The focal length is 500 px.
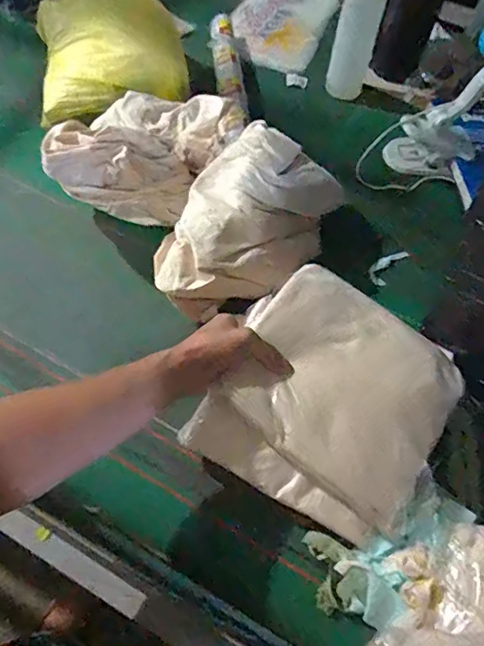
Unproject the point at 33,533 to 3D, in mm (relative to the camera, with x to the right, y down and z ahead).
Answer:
(-223, 225, 539)

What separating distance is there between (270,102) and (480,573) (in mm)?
868

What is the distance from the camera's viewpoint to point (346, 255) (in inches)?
29.27

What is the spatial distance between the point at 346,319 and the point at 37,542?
1.364ft

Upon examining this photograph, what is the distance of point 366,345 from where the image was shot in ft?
1.84

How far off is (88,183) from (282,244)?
0.26m

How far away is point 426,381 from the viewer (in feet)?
1.80

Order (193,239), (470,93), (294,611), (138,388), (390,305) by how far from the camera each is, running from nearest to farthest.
(138,388) < (294,611) < (193,239) < (390,305) < (470,93)

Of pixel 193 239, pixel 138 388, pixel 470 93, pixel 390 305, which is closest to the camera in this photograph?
pixel 138 388

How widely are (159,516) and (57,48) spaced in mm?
800

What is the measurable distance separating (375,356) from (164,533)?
30.5 cm

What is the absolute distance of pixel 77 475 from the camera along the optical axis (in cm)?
55.0

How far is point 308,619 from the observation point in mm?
509

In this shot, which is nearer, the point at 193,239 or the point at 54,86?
the point at 193,239

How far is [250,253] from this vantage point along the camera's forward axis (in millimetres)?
628

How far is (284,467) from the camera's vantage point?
53.2 centimetres

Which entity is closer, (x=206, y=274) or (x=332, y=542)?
(x=332, y=542)

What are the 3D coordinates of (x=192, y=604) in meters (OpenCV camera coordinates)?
(-0.052, 0.297, 0.530)

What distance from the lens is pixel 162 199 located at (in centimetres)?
68.4

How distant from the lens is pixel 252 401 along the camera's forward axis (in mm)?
530

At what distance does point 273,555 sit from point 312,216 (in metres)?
0.43

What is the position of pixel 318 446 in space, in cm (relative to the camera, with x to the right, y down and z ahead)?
(8.0, 12.9, 52.5)

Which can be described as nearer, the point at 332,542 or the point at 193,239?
the point at 332,542
